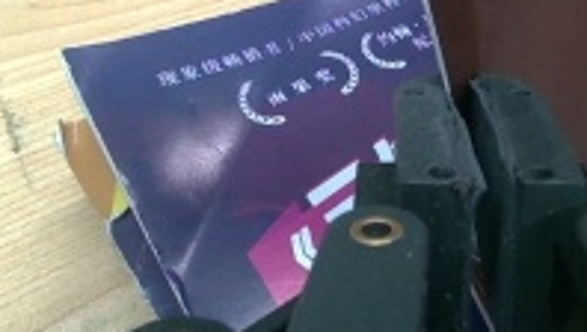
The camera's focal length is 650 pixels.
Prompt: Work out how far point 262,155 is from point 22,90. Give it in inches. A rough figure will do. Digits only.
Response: 4

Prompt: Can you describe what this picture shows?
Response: A dark gripper is close to a dark purple book with pale Chinese writing and a pink design, lying over a light wooden surface.

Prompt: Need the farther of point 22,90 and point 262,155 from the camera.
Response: point 22,90

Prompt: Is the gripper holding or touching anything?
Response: The gripper's dark jaws are at the edge of a purple book, but it isn't clear whether they are gripping it.

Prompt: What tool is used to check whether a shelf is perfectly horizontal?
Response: A spirit level

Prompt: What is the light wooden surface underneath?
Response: The light wooden surface is under a purple book with Chinese writing on its cover.

